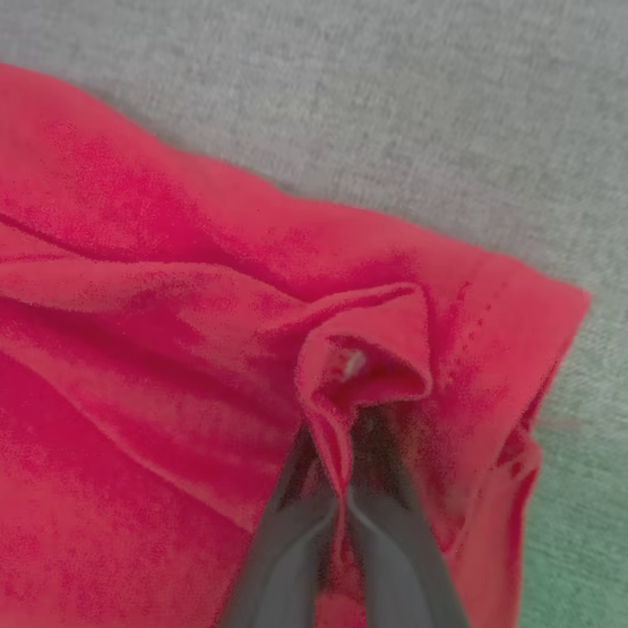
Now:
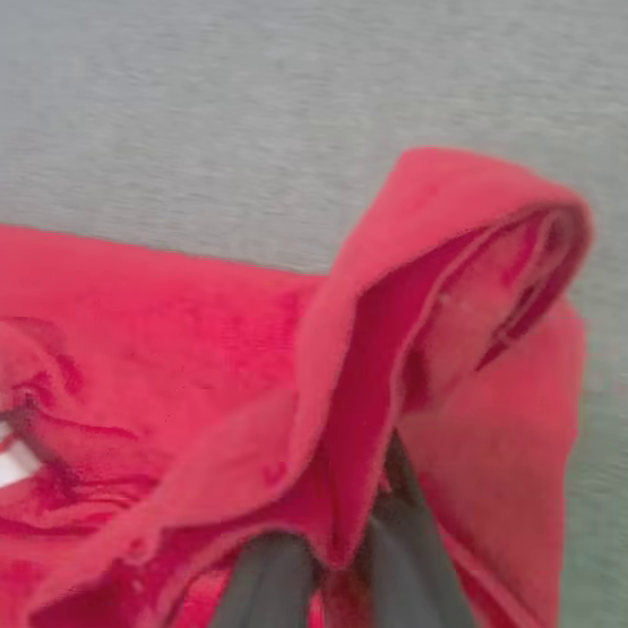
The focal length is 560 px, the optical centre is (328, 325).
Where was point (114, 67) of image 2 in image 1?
out of view
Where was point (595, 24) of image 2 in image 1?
out of view
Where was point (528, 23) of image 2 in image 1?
out of view
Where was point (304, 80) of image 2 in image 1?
out of view
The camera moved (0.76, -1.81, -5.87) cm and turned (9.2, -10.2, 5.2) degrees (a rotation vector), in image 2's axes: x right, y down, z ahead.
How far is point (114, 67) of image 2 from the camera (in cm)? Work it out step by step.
Same point in image 1: out of view, so can't triangulate
Depth by eye ~ 24.2 cm
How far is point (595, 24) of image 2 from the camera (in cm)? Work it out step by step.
Same point in image 1: out of view, so can't triangulate
Depth by eye ~ 18.9 cm
